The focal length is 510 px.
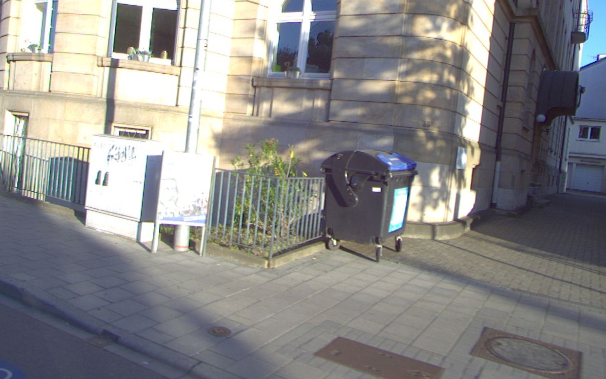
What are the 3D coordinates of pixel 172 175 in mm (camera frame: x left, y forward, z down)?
(1656, 6340, -173)

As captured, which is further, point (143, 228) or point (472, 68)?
point (472, 68)

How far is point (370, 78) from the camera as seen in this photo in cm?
951

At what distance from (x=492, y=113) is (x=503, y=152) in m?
1.26

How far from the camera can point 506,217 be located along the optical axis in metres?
13.1

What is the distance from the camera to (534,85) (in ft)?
49.6

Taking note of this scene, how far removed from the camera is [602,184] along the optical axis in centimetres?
4844

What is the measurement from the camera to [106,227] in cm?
718

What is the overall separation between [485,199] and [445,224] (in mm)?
3877

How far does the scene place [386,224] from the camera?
7025 millimetres

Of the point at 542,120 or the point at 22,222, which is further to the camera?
the point at 542,120

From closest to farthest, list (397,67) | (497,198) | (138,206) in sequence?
1. (138,206)
2. (397,67)
3. (497,198)

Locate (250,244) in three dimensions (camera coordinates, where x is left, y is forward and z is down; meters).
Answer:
(0.75, 7.22, 0.75)

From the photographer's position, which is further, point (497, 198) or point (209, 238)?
point (497, 198)

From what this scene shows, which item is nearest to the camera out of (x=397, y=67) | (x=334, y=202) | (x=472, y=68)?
(x=334, y=202)

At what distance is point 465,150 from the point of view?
397 inches

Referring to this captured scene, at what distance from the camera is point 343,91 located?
9.78 m

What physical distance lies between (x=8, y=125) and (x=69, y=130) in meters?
2.00

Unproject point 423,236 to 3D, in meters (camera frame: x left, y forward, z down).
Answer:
(-2.09, 9.00, 0.78)

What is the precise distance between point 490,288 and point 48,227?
6094 mm

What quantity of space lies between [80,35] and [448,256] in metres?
8.30

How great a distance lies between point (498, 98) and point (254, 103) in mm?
6570

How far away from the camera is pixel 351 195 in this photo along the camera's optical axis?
6.98 metres
